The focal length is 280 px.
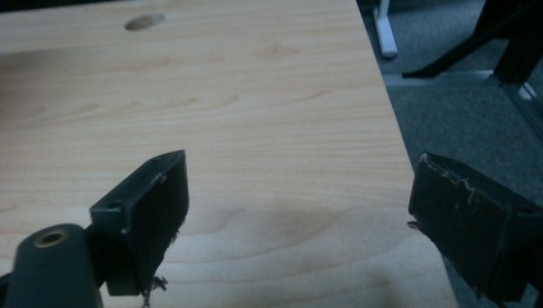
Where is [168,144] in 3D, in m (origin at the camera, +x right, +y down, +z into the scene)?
(-0.068, -0.006, 0.185)

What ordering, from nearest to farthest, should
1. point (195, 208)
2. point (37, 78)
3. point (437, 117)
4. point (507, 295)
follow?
point (507, 295), point (195, 208), point (37, 78), point (437, 117)

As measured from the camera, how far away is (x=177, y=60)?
26.2cm

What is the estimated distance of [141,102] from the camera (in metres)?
0.223

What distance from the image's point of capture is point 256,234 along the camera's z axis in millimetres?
135

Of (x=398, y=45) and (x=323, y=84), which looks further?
(x=398, y=45)

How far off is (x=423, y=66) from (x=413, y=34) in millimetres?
317

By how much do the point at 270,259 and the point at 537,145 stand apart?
1181mm

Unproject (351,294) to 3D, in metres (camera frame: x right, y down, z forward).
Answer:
(0.033, 0.057, 0.112)

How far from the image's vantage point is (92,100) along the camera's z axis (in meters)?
0.233

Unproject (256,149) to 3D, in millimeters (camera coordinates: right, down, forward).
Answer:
(-9, -3, 173)

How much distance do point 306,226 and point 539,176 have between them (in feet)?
3.487

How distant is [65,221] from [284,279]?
0.410 feet

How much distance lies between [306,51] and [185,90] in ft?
0.361

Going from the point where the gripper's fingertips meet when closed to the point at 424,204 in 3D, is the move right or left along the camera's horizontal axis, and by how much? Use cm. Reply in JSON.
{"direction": "right", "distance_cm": 3.9}

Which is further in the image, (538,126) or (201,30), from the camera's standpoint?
(538,126)

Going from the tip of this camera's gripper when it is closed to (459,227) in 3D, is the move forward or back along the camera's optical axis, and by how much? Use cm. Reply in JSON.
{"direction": "back", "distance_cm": 3.9}

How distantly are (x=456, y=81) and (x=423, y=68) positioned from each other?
0.471ft

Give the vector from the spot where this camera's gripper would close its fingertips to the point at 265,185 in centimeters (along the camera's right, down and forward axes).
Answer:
(-1.2, 1.1, 4.1)

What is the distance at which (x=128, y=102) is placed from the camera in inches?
8.86

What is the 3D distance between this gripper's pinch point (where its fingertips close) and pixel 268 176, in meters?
0.047

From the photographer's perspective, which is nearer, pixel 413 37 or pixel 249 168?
pixel 249 168

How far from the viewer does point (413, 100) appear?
1.133 meters

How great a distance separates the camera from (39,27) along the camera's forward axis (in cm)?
37.4

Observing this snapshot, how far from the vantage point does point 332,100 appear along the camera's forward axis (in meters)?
0.196

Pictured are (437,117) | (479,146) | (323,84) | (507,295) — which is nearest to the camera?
(507,295)

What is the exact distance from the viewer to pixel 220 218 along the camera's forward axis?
0.469 feet
